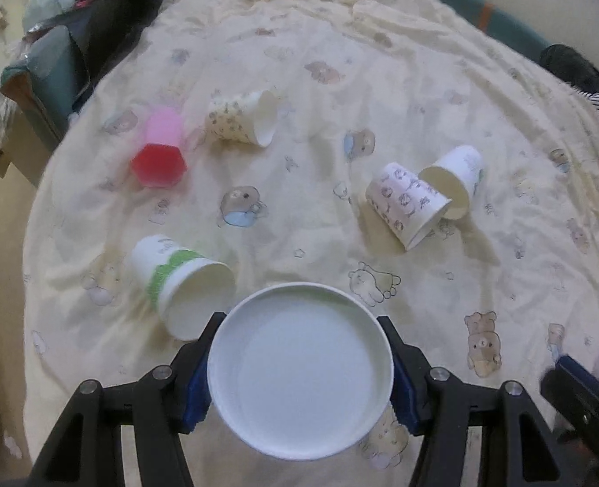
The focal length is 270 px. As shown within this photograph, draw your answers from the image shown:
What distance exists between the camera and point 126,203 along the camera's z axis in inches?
10.71

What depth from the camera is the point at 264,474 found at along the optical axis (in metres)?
0.161

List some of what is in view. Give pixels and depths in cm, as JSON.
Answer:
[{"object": "pink cup", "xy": [160, 154], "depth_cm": 24.9}, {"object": "patterned cup", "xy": [243, 117], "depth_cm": 27.1}, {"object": "bedspread", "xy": [321, 100], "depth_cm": 35.6}, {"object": "green-banded cup", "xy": [181, 286], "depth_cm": 17.2}]

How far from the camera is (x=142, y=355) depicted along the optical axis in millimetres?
203

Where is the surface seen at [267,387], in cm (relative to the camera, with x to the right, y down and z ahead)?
(-1.1, 4.7, 7.9)

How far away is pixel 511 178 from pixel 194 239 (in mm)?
446

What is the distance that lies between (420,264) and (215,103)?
0.296m

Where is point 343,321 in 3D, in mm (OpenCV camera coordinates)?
(14, 25, 84)

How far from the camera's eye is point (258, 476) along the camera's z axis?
159 mm

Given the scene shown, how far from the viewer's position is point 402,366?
0.079 m

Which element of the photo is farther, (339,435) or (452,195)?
(452,195)

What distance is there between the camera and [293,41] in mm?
445

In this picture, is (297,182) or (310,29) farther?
(310,29)

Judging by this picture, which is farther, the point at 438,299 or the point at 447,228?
the point at 447,228

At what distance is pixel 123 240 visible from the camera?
0.254 metres

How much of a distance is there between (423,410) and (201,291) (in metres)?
0.177

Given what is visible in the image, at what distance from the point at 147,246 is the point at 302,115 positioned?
26.1 centimetres

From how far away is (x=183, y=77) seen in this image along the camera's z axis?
0.358 m
